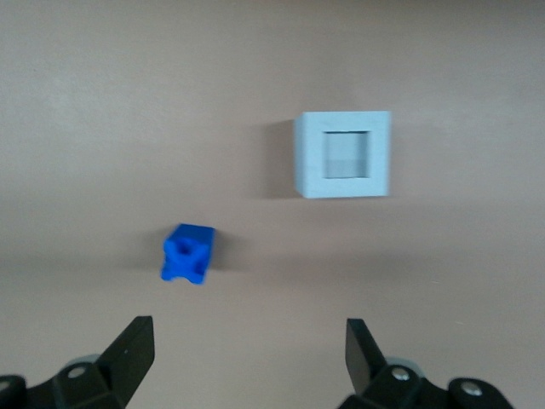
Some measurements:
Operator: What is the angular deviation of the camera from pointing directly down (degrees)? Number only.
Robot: 10
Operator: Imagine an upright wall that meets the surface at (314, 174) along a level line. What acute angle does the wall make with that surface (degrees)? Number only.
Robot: 89
